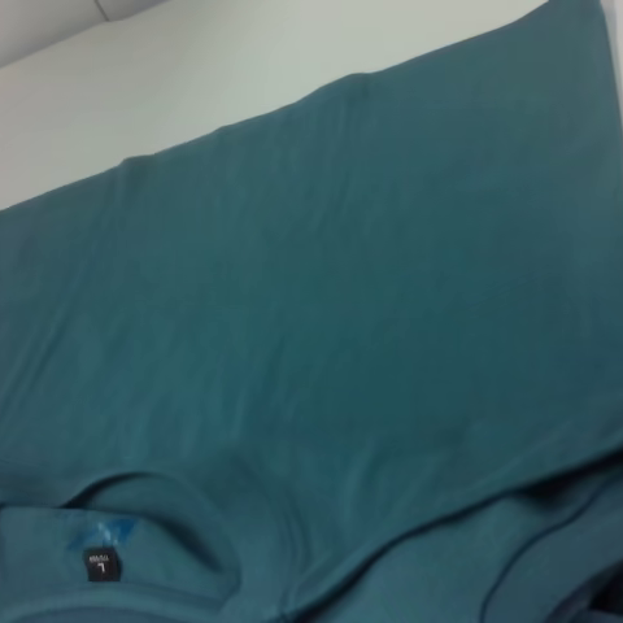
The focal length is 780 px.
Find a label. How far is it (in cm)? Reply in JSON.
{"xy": [103, 565], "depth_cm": 34.8}
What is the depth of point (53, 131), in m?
0.792
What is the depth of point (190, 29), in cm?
83.4
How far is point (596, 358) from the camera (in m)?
0.317
